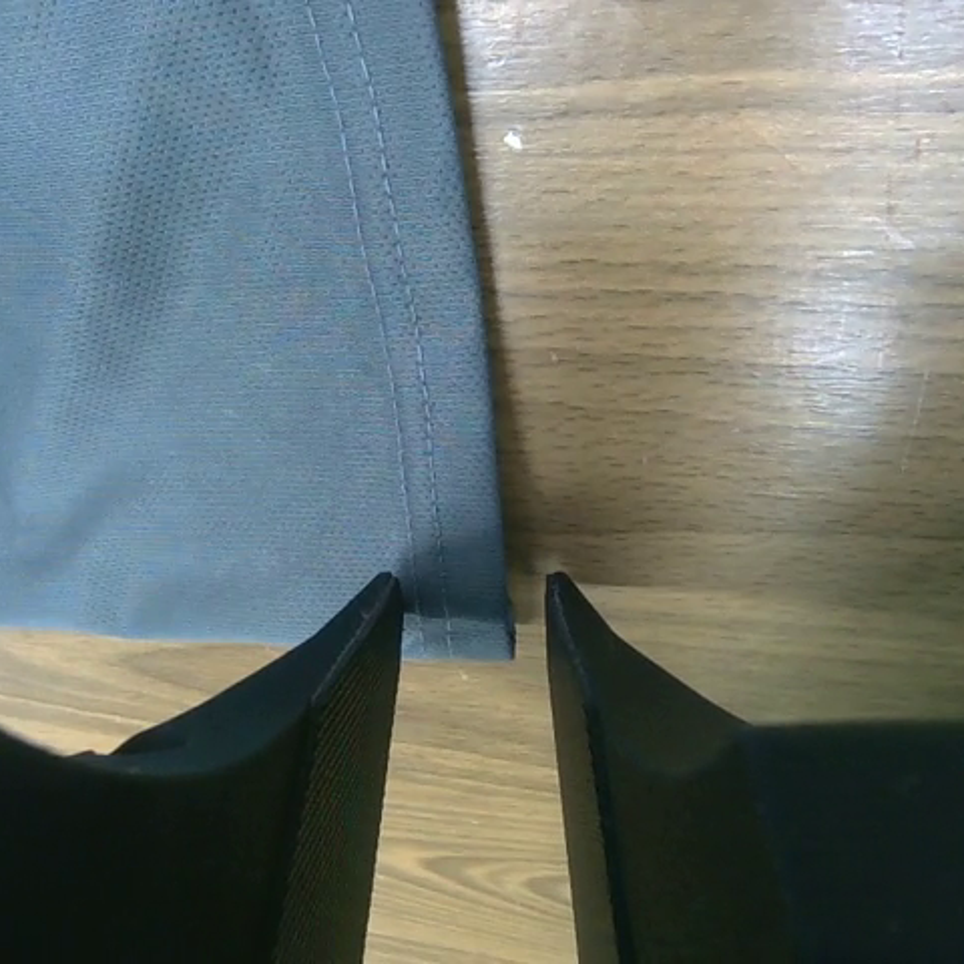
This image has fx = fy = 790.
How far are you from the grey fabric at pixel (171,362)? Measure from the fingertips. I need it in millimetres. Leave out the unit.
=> 70
